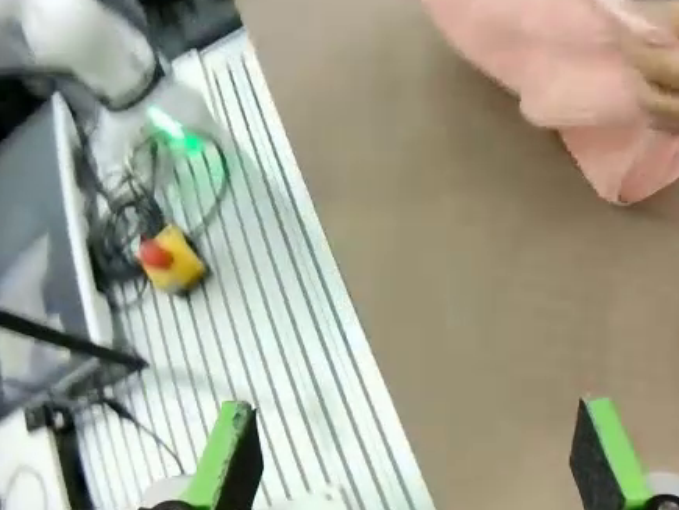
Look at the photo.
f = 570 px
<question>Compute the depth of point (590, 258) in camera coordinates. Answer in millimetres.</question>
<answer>Around 533 mm.</answer>
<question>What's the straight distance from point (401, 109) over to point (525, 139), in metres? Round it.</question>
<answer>About 0.16 m.</answer>
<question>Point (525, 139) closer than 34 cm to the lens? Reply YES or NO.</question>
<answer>NO</answer>
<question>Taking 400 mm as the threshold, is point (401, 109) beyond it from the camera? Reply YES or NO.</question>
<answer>YES</answer>
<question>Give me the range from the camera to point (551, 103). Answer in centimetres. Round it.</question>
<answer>49 cm.</answer>
